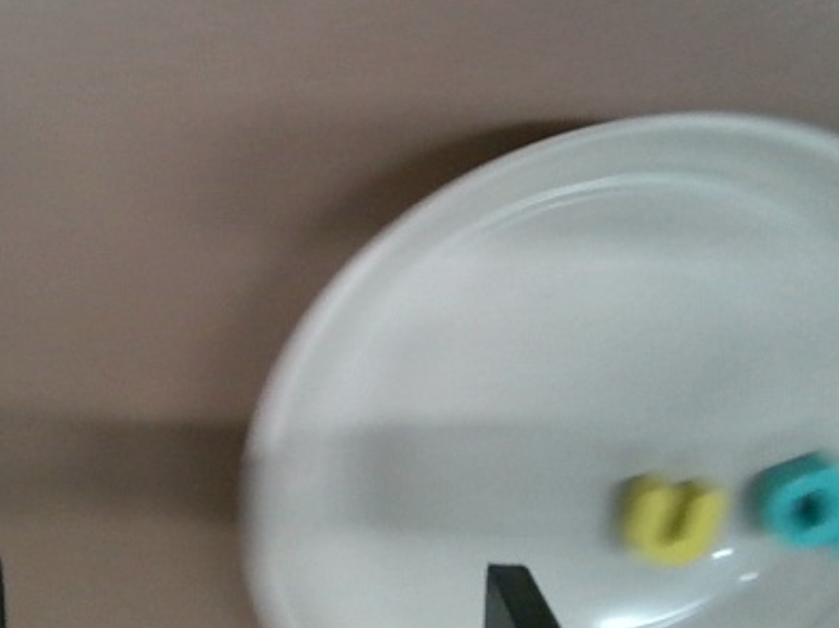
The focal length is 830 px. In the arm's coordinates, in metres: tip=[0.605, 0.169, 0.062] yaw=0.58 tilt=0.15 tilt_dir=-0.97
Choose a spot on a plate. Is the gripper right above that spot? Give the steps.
Plate: pixel (714, 299)
Spot straight below the gripper: (259, 479)
Offset right in the picture: about 0.120 m
Offset up in the picture: about 0.037 m
Picture right, in the arm's axes = (cos(yaw), sin(yaw)) = (cos(0.58), sin(0.58)) = (0.836, 0.548)
Picture up, in the arm's axes = (-sin(yaw), cos(yaw)) = (-0.548, 0.836)
Move = offset right * picture right + offset up * picture up = 0.120 * (0.836, 0.548) + 0.037 * (-0.548, 0.836) = (0.080, 0.097) m
New position = tip + move = (0.605, 0.169) + (0.080, 0.097) = (0.685, 0.266) m
Distance to move = sqrt(0.080^2 + 0.097^2) = 0.126 m
Lined up (within 0.02 m)? 0.126 >= 0.02, so no
